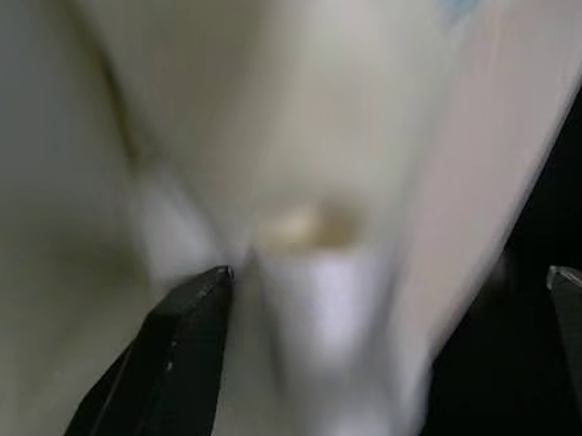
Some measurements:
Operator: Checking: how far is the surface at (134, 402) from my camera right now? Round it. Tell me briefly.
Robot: From where the picture was taken, the surface at (134, 402) is about 3 in away.
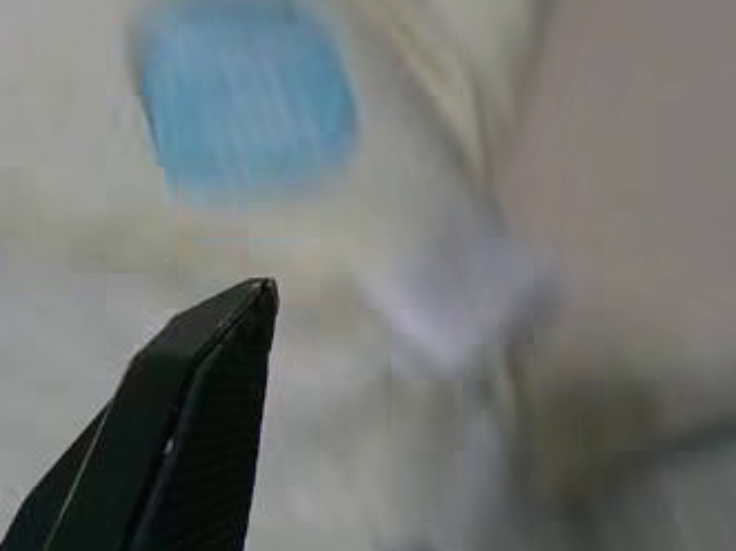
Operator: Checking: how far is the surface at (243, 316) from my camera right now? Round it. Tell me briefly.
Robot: From where the picture was taken, the surface at (243, 316) is about 4 in away.
